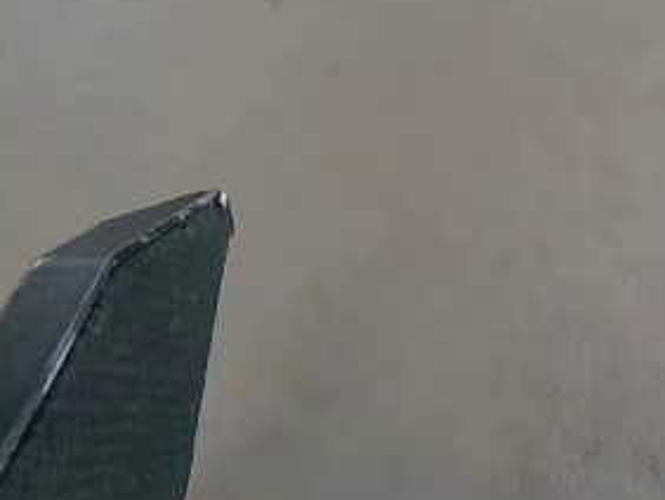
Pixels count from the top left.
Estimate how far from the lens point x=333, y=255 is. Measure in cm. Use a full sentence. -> The camera is separated from point x=333, y=255 by 14.9cm.
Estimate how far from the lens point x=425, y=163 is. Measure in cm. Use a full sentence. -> The camera is separated from point x=425, y=163 by 15.9cm.
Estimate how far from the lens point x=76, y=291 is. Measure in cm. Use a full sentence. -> The camera is separated from point x=76, y=291 by 7.5cm.
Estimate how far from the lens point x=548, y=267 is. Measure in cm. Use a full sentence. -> The camera is separated from point x=548, y=267 by 14.2cm.
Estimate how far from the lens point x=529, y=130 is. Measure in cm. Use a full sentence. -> The camera is separated from point x=529, y=130 by 16.1cm.
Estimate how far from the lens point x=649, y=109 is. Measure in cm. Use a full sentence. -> The camera is separated from point x=649, y=109 by 15.9cm.
